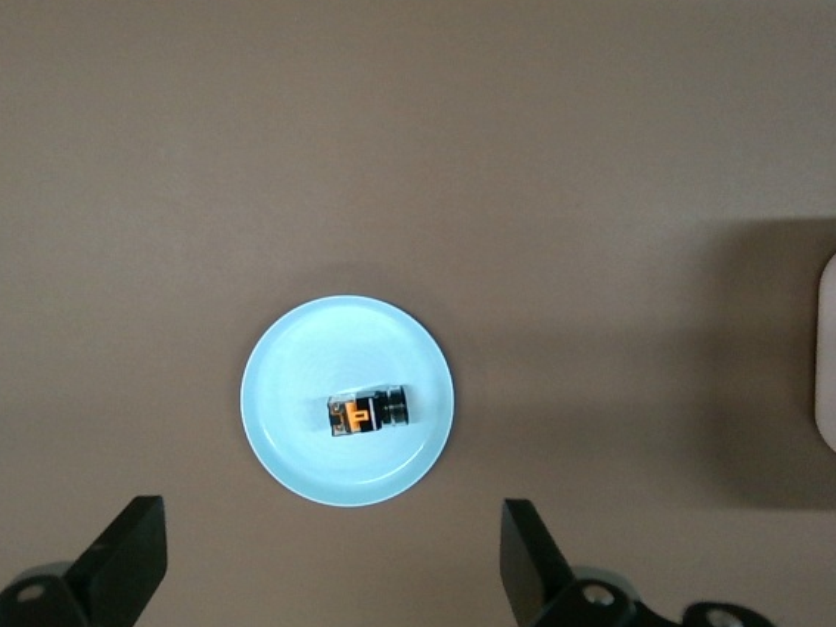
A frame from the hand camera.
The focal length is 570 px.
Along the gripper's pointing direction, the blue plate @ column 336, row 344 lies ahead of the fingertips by 14 inches.
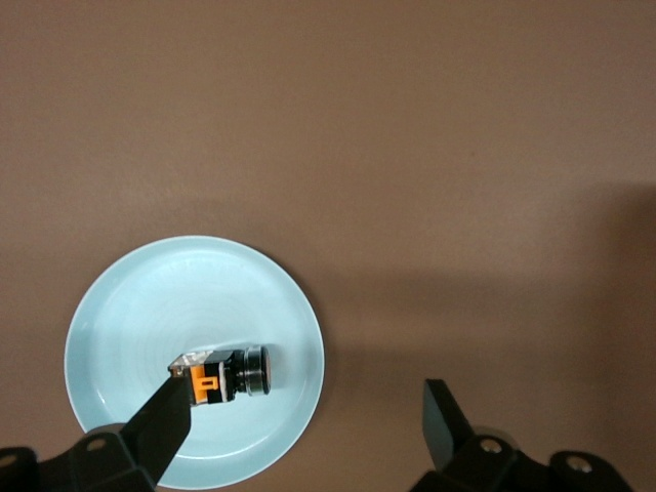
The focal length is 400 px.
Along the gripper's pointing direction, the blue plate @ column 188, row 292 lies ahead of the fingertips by 5 inches.
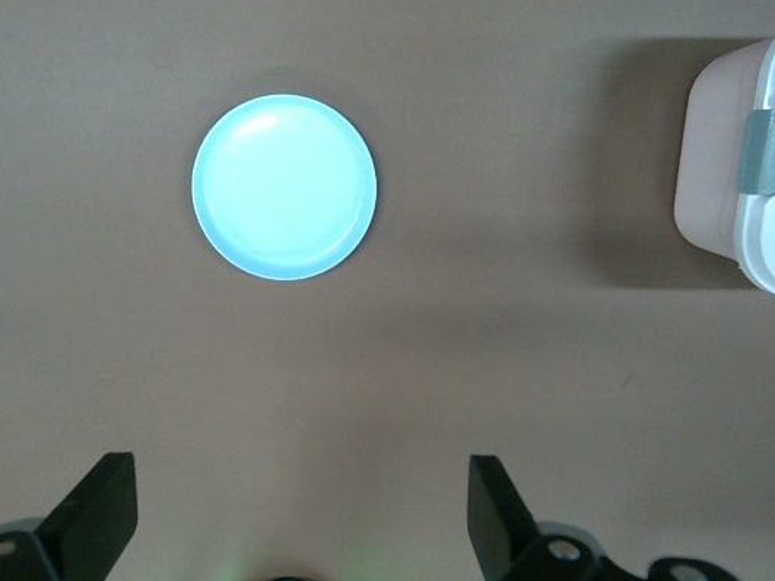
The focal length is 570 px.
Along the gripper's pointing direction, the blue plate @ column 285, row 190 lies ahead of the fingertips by 17 inches.
